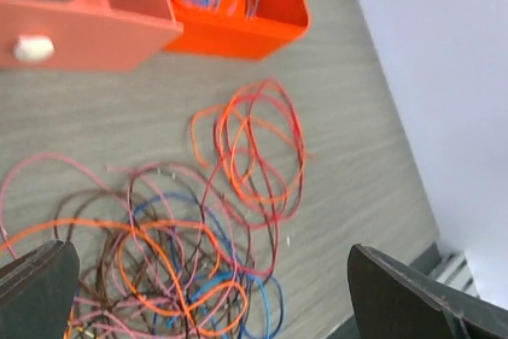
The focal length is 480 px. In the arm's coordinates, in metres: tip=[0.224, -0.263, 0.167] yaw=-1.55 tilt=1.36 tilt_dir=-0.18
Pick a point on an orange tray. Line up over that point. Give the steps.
Orange tray: pixel (267, 39)
Where the gripper would land: (16, 313)
Error right in the picture: about 0.160 m
Error up in the picture: about 0.250 m
Picture right, in the arm's axes = (cos(yaw), sin(yaw)) = (cos(-1.55), sin(-1.55)) = (0.021, -1.000)
Picture up, in the arm's axes = (-sin(yaw), cos(yaw)) = (1.000, 0.021)
Move = error right * picture right + error up * picture up = 0.160 * (0.021, -1.000) + 0.250 * (1.000, 0.021) = (0.253, -0.155) m
Target = tip + move = (0.224, -0.263) + (0.253, -0.155) = (0.477, -0.418) m
Distance to move = sqrt(0.253^2 + (-0.155)^2) = 0.297 m
Lined up to begin with (within 0.02 m)? 0.297 >= 0.02, so no
